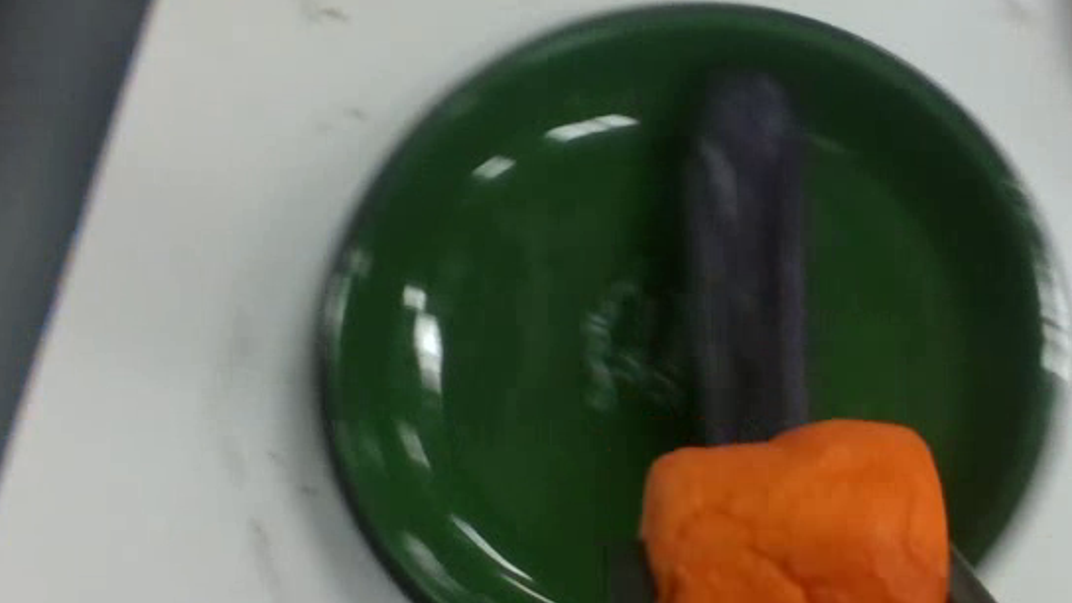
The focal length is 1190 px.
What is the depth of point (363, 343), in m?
0.38
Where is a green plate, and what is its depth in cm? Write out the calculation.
Location: (507, 379)
Opposite edges: (323, 378), (1040, 238)
Apparent size = sqrt((1040 - 323)^2 + (378 - 238)^2) = 731 px
True size ≈ 22.4 cm
Distance from the camera = focal length * true size / apparent size = 1190 * 22.4 / 731 = 36.5 cm
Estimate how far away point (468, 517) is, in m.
0.38
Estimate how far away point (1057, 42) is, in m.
0.42
